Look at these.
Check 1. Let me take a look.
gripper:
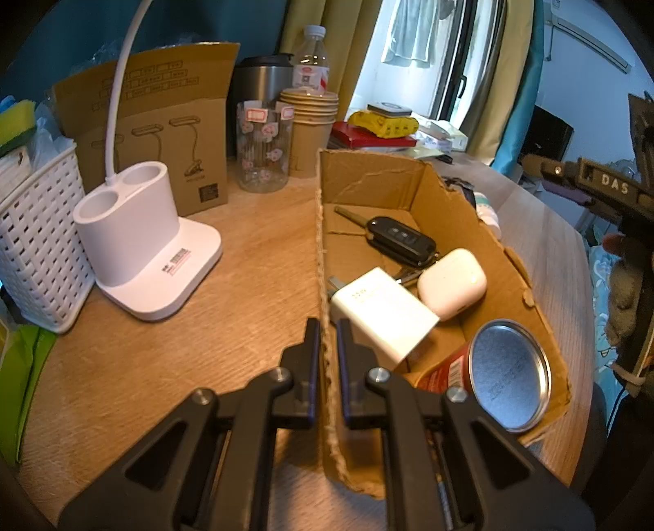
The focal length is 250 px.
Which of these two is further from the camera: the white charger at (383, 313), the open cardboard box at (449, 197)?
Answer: The open cardboard box is deeper.
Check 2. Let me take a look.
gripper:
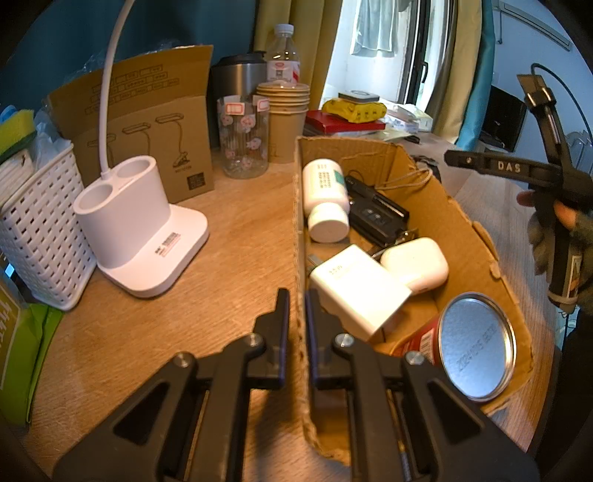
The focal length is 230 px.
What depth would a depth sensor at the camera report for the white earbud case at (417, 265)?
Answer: About 6.0 inches.
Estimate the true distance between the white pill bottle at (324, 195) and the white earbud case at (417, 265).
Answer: I'd say 3.7 inches.
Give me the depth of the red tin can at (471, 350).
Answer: Roughly 2.6 inches.
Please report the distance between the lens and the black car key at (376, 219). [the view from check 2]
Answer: The depth is 7.9 inches.
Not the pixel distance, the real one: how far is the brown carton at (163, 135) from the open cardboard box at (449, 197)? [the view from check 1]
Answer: Approximately 10.4 inches.
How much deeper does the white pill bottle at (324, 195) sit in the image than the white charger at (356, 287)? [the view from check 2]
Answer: 2.0 inches, approximately.
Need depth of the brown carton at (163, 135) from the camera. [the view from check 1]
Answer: Looks like 6.5 inches.
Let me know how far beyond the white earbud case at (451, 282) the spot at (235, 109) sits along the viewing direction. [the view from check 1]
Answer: 4.6 inches behind.
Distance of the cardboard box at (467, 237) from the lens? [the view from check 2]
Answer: Roughly 5.1 inches from the viewpoint.
